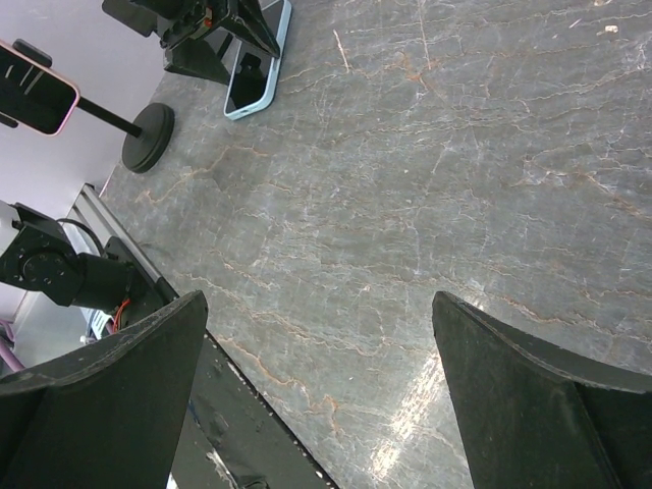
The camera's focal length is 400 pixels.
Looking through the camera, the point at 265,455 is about 31.0 centimeters away.
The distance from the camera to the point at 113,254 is 53.9 centimeters.
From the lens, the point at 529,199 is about 25.1 centimeters away.
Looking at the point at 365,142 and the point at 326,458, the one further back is the point at 365,142.
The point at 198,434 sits 35.7 centimeters from the camera.
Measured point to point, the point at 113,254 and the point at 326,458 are 41.2 centimeters apart.
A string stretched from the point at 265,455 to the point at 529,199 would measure 26.9 centimeters.
